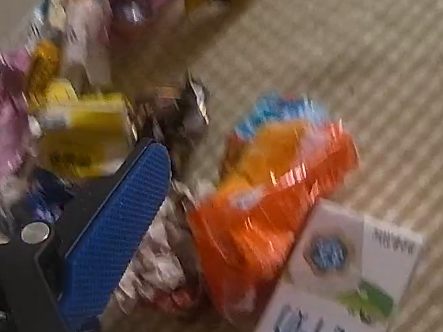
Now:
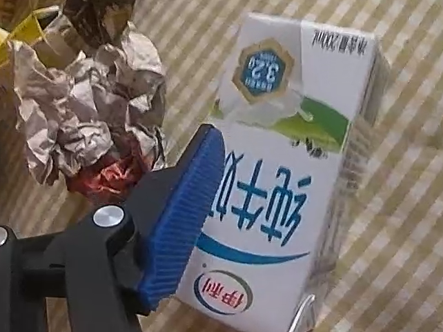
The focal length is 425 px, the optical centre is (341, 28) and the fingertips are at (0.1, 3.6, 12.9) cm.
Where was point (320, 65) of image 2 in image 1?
[377, 258]
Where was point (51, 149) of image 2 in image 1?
[132, 280]
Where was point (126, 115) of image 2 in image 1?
[195, 255]
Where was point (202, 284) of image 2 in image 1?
out of view
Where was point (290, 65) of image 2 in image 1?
[352, 253]
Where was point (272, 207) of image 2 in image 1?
out of view
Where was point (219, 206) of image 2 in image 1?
out of view
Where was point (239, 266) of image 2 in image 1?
out of view
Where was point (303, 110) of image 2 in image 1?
[360, 290]
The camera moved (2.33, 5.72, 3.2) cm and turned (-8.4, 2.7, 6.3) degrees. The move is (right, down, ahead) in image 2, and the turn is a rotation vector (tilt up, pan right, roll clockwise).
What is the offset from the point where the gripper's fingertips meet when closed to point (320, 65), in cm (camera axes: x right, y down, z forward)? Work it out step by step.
Match in image 1: (377, 258)
Lens distortion: too large to triangulate
Depth ~ 14.0 cm
Right of the camera = (x - centre x) * depth / focal length = (320 - 341) * 14.0 / 425 = -0.7 cm
Down from the camera = (y - centre y) * depth / focal length = (65 - 28) * 14.0 / 425 = 1.2 cm
From the fingertips = (right, down, depth) - fingertips = (-0.7, 1.2, 14.0) - (0.1, 3.6, 12.9) = (-0.8, -2.4, 1.1) cm
If I closed now, would that point be between the fingertips? no
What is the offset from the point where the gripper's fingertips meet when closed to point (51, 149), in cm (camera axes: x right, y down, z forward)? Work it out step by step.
Match in image 1: (132, 280)
Lens distortion: too large to triangulate
Depth ~ 13.2 cm
Right of the camera ~ -11.3 cm
Down from the camera ~ 4.7 cm
From the fingertips = (right, down, depth) - fingertips = (-11.3, 4.7, 13.2) - (0.1, 3.6, 12.9) = (-11.4, 1.1, 0.3) cm
If I closed now, would that point be between the fingertips? no
